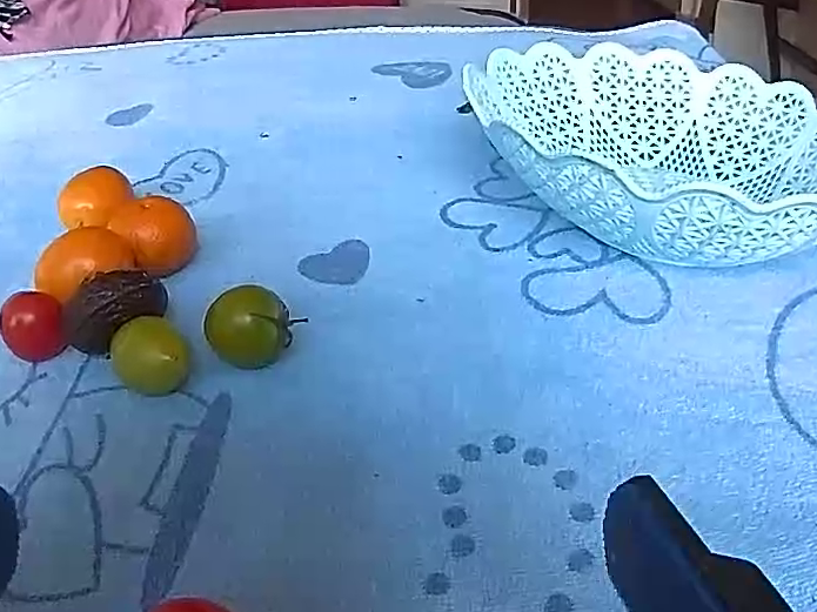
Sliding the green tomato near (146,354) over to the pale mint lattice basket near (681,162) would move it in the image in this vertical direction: up.
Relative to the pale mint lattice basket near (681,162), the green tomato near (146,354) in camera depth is closer.
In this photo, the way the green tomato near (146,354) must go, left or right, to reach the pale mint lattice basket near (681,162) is right.
